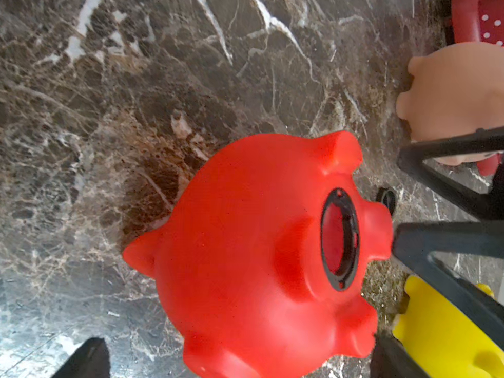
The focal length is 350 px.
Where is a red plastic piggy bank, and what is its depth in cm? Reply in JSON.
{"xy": [261, 250], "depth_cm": 13.4}
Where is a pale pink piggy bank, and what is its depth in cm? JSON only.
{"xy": [466, 94], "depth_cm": 32.3}
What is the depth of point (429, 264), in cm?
15.0
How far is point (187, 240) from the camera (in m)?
0.146
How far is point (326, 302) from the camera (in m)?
0.140
